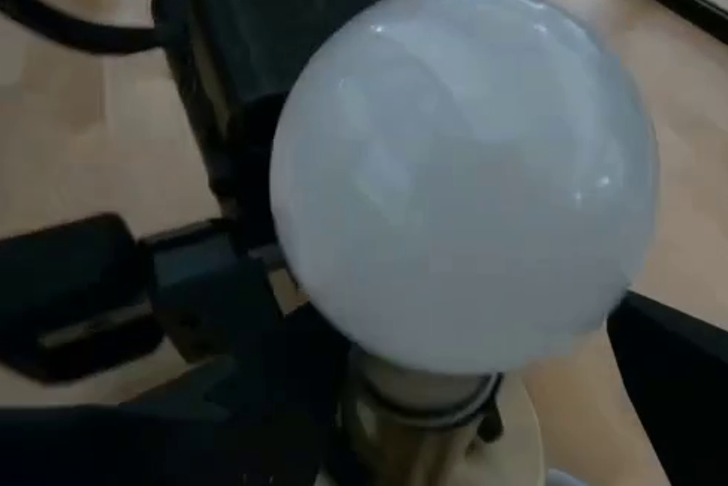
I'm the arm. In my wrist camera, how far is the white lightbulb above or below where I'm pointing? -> Up 4.0 centimetres
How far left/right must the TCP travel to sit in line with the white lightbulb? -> Left 0.6 centimetres
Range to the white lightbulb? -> About 6.4 centimetres
